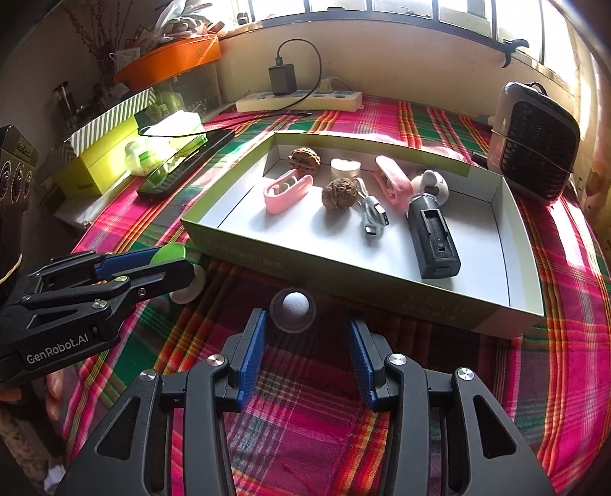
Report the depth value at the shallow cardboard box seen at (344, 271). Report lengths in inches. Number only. 4.5
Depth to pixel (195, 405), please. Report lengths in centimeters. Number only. 5.4
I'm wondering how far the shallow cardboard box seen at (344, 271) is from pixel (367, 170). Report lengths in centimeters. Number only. 14.5
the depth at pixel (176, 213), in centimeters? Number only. 21.8
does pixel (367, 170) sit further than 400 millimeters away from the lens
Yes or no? No.
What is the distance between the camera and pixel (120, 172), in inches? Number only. 12.9
